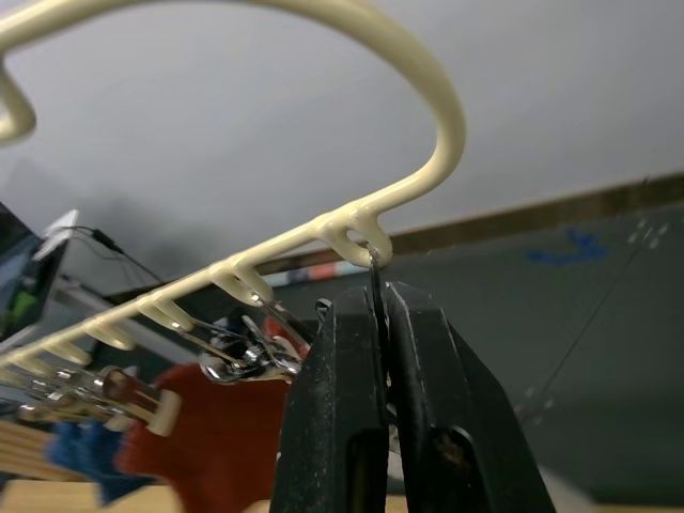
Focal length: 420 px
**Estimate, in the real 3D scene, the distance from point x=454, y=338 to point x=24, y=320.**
Around 106.0 centimeters.

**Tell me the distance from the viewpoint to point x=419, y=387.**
Depth: 6.4 centimeters.

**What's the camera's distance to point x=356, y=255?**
Its depth is about 11.2 centimeters.

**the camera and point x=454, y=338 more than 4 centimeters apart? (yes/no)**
yes

